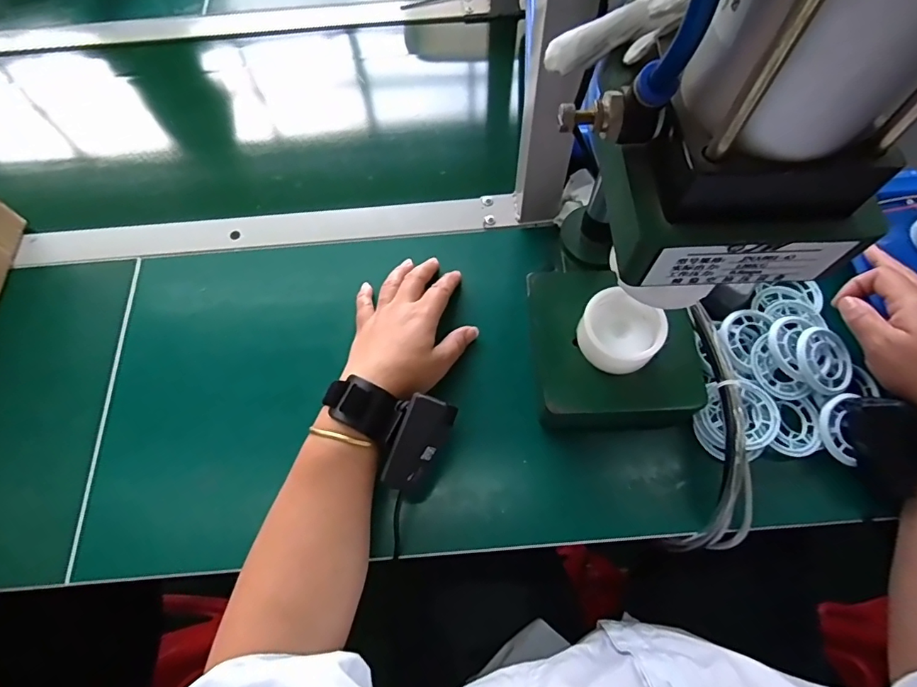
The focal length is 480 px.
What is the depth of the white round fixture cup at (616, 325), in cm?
37.8
